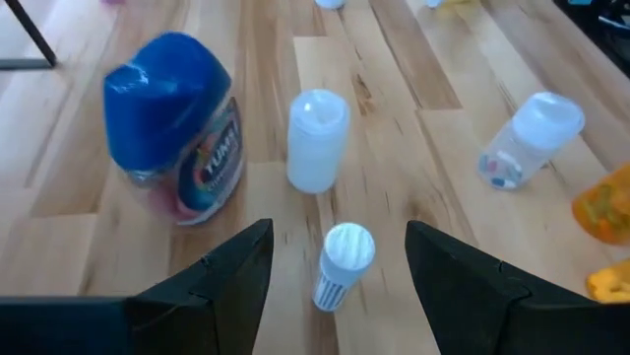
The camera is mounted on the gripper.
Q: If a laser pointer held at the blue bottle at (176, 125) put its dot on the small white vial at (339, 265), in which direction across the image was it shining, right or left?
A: right
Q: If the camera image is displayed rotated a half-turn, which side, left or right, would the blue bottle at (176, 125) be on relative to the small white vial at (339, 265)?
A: right
